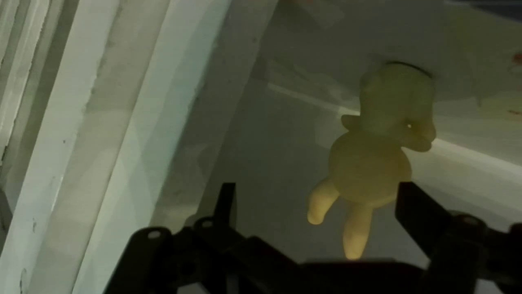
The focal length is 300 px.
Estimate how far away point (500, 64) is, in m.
0.13
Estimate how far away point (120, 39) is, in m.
0.14
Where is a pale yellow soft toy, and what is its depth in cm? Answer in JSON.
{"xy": [368, 163], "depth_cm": 19.0}
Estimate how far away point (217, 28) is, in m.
0.13
